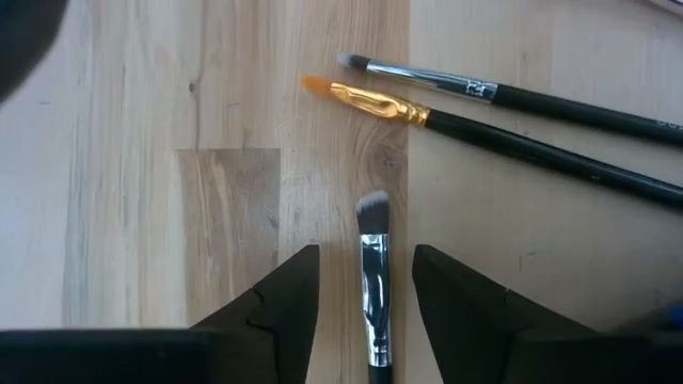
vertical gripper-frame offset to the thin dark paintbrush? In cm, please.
down 0.7
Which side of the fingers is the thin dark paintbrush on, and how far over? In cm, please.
left 0.1
